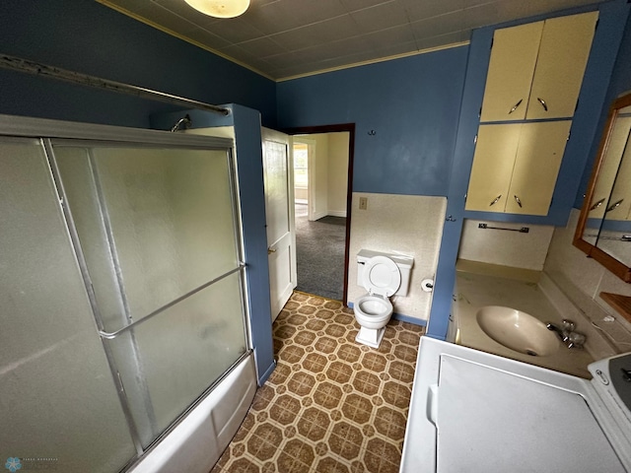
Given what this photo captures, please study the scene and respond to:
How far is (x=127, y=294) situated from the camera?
1.00m

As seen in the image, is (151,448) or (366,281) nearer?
(151,448)

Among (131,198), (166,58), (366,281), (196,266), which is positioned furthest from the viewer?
(366,281)

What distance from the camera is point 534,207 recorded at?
62.5 inches

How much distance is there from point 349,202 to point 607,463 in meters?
2.10

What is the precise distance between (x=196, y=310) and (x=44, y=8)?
5.08ft

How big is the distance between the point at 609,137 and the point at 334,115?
5.93 feet

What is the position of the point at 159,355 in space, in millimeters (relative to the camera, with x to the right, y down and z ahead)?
(-742, 564, 1138)

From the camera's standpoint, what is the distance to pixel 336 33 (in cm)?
162

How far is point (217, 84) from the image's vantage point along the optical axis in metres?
1.89

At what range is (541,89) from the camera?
4.75 ft

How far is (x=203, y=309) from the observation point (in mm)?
1364

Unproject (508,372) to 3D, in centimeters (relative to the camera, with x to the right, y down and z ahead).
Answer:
(70, 49, 87)

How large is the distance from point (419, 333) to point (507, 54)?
7.39 ft

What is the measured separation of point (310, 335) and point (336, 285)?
40.4 inches

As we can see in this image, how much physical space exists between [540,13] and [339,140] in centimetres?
508

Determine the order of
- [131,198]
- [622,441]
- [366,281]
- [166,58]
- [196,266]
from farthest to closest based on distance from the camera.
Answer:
[366,281] > [166,58] > [196,266] > [131,198] > [622,441]

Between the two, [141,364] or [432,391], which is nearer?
[432,391]

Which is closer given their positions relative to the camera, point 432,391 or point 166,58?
point 432,391

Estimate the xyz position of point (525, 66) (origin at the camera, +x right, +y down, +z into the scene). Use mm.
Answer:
(1277, -1037, 1461)

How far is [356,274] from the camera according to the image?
260 centimetres

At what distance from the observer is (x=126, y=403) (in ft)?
3.29

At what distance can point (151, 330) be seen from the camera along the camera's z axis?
1.09m
